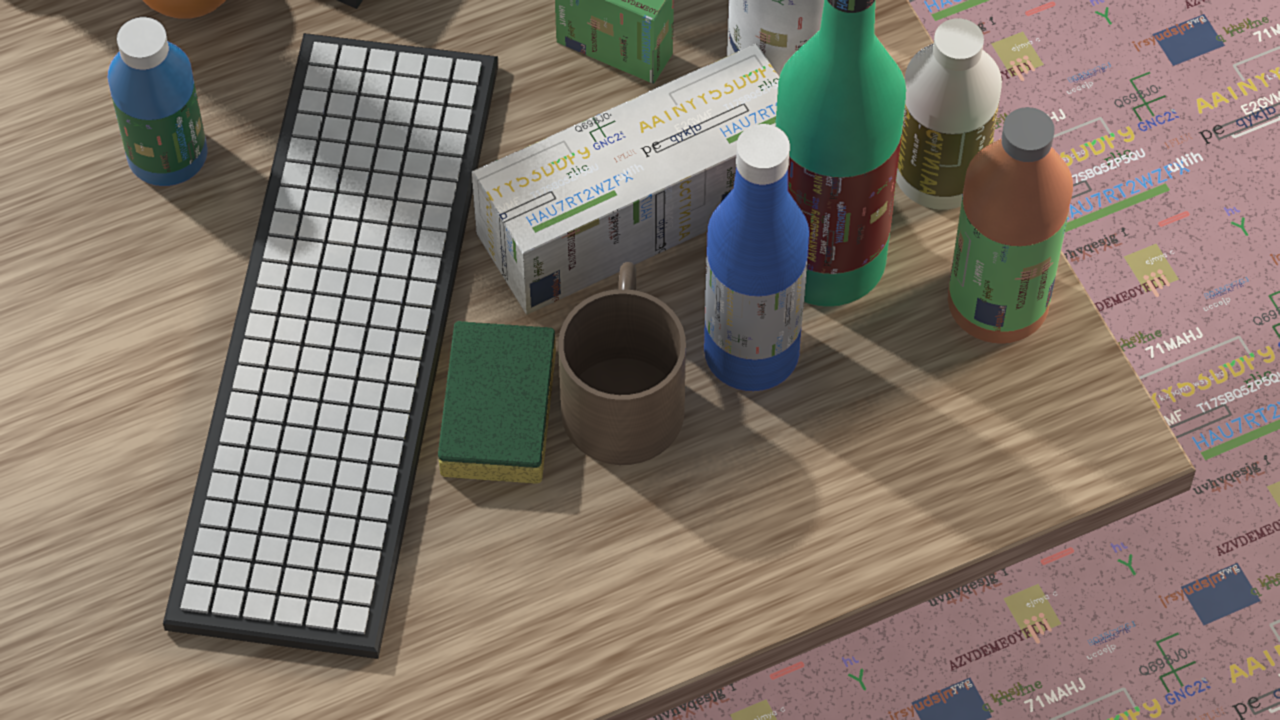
Along the camera's viewing axis, the keyboard at (334,349) is 2.10 metres out.
Of pixel (1009,99) and the sponge at (497,402), the more distant from the viewpoint is pixel (1009,99).
Looking through the camera, the mug at (622,374) is about 2.10 metres away.
In camera coordinates, the bottle at (1010,231) has a depth of 2.00 metres.
The distance from the camera to pixel (809,242) is 2.07 metres.
